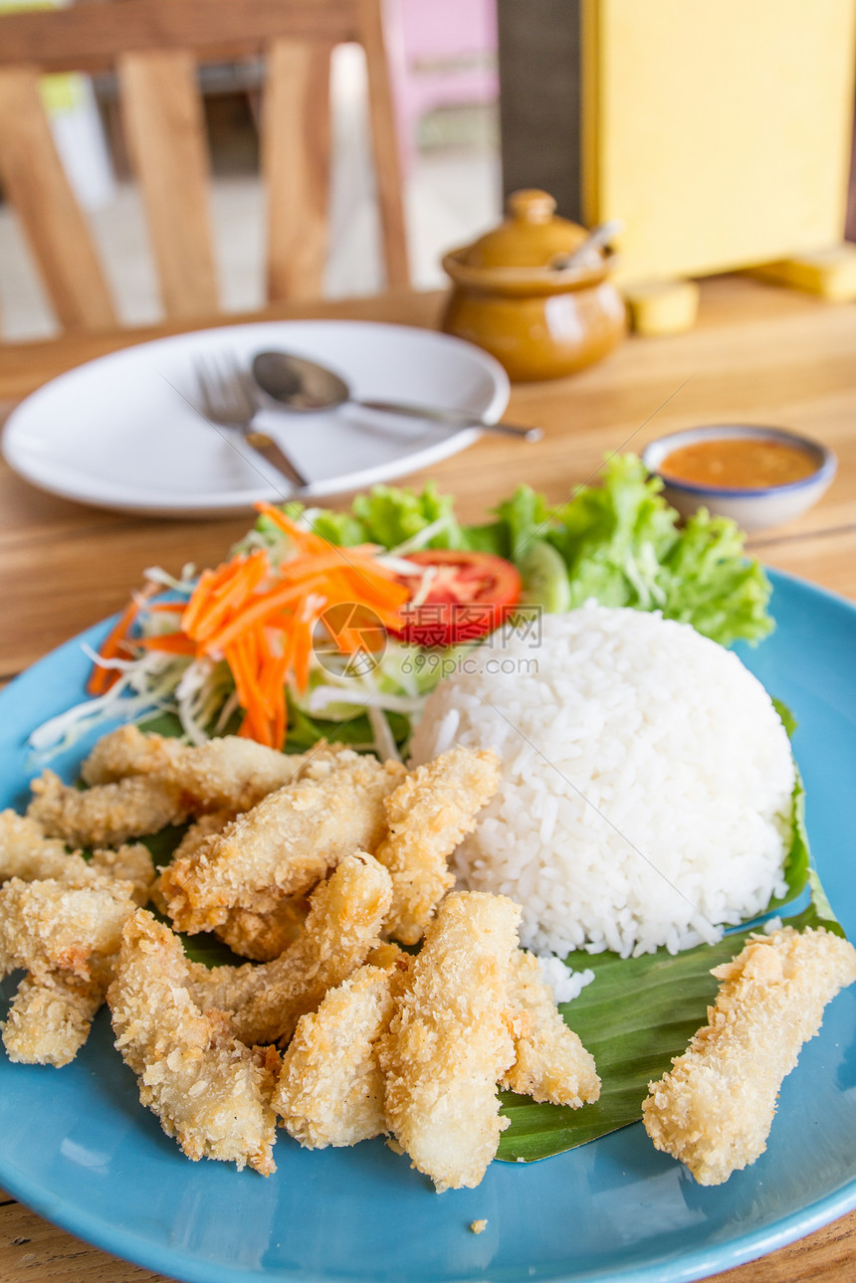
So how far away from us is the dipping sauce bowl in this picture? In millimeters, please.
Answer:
597 mm
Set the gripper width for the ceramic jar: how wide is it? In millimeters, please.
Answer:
80 mm
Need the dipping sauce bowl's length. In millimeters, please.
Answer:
79 mm
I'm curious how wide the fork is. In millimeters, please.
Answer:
25 mm
